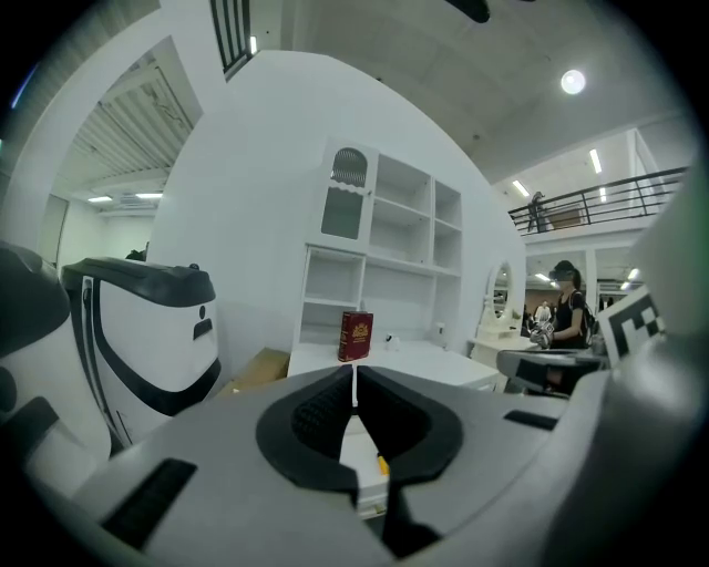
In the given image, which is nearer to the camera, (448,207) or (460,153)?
(448,207)

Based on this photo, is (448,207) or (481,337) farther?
(481,337)

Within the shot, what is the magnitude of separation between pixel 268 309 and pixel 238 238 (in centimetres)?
48.0

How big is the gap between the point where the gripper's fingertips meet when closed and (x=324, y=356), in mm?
721

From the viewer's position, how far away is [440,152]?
1.34 metres

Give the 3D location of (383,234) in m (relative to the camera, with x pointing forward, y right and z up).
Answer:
(1.138, 0.216, 0.344)

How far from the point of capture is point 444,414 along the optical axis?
0.05m

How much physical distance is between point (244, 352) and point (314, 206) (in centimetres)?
96.1

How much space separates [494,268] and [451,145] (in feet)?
4.80

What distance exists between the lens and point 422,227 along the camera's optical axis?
1027 mm

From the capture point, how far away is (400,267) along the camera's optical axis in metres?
1.05

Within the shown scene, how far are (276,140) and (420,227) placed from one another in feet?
3.98

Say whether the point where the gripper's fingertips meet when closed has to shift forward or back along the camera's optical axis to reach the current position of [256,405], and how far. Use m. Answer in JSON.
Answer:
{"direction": "back", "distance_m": 0.057}

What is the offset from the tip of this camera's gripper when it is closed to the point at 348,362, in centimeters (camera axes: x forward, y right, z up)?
(61.5, -2.9, -31.3)

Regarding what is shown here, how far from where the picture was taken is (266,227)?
3.101 ft

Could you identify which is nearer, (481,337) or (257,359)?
(257,359)

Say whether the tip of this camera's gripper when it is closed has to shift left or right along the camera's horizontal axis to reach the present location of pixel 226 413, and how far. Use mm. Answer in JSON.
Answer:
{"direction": "left", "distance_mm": 56}

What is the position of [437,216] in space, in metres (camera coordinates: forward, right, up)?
(1.257, 0.699, 0.556)

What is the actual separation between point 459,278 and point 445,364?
1.940ft

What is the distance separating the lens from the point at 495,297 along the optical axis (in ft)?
5.21

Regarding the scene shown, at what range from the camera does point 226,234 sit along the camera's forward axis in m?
0.88

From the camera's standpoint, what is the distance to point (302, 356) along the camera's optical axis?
0.71 m

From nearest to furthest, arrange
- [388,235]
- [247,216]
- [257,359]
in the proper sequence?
[257,359] < [247,216] < [388,235]

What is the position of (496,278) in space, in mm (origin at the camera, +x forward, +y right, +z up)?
(1543, 1615, 51)

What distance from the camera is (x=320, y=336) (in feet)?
3.31

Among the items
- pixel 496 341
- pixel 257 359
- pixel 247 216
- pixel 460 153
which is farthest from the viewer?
pixel 460 153

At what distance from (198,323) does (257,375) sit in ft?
1.05
